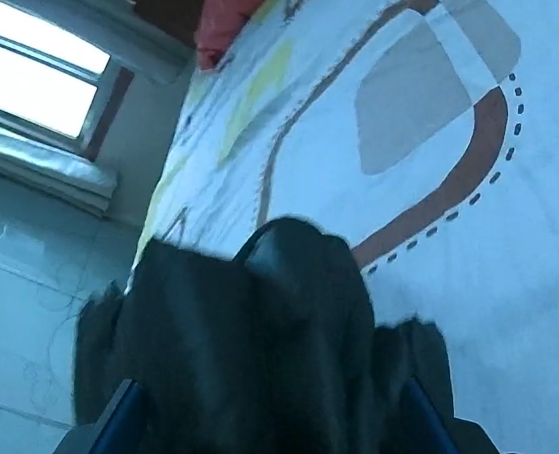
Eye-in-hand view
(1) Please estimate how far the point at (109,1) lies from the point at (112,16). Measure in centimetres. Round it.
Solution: approx. 7 cm
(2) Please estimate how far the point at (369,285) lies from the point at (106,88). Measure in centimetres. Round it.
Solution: approx. 204 cm
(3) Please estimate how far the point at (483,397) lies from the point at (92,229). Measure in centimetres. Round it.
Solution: approx. 251 cm
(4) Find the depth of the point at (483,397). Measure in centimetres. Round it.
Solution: approx. 13 cm
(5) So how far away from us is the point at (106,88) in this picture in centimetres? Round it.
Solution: approx. 188 cm
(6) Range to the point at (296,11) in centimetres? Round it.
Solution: approx. 60 cm
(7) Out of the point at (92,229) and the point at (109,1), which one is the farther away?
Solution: the point at (92,229)
